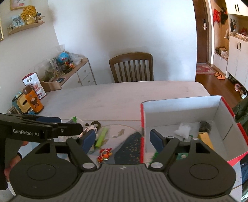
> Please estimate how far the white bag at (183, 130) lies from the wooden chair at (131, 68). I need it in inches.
about 40.1 inches
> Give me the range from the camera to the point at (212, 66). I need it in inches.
about 86.6 inches
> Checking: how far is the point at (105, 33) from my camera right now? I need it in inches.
about 42.8 inches
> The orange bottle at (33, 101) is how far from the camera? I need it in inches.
about 22.7 inches
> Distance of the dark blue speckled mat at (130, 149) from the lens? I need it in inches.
about 13.4 inches
